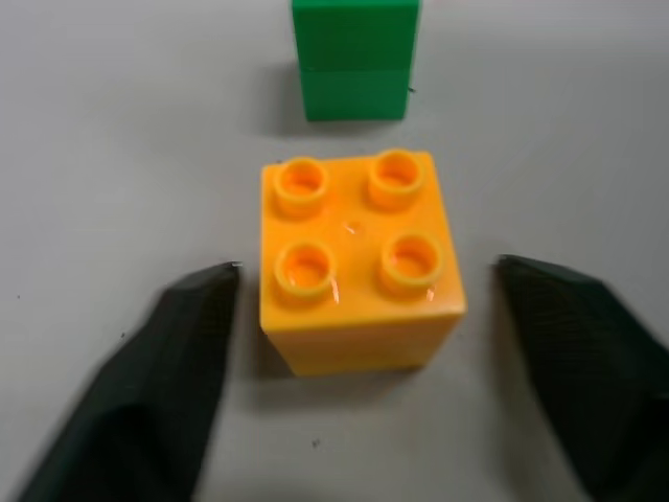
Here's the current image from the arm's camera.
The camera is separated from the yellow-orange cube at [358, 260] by 0.075 m.
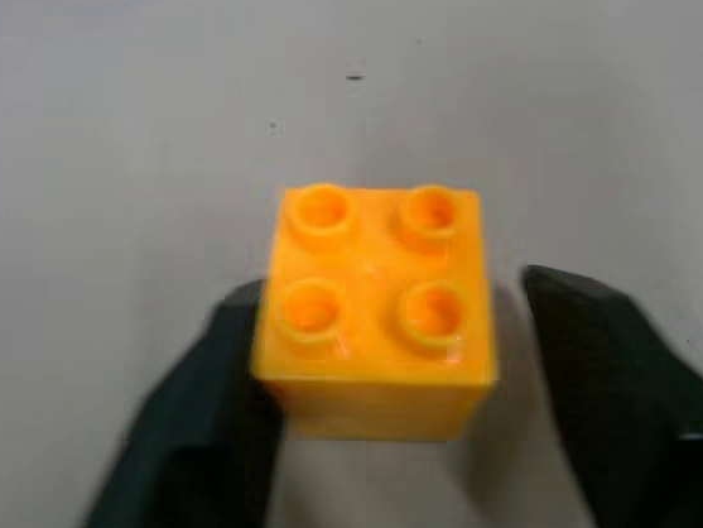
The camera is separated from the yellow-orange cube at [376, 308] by 0.073 m.
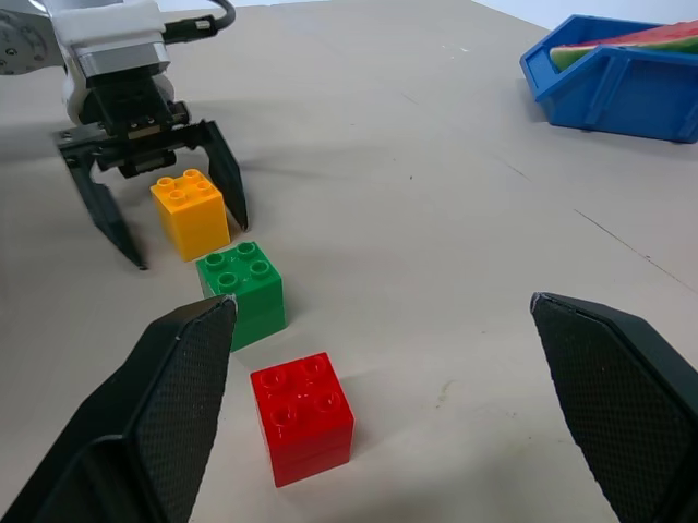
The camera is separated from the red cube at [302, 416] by 0.146 m.
